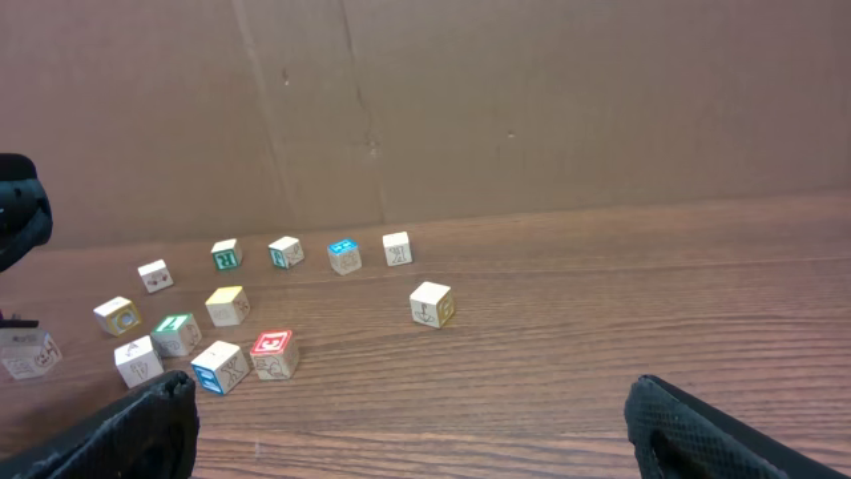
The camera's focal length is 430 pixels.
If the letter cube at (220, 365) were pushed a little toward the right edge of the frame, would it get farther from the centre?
no

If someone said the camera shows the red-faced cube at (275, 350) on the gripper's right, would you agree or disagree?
disagree

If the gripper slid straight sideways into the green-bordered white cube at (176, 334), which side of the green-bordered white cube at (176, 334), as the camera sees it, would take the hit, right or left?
right

